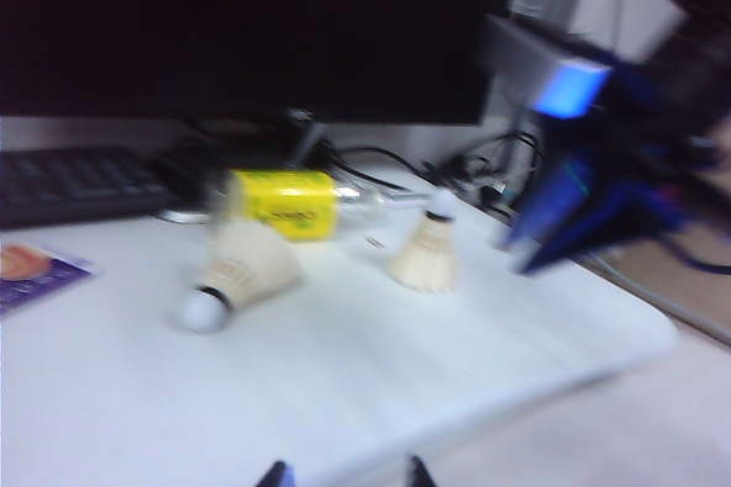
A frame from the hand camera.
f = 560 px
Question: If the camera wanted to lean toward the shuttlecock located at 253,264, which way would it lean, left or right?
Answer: left

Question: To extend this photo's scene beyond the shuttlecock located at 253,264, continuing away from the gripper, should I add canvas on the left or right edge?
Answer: left

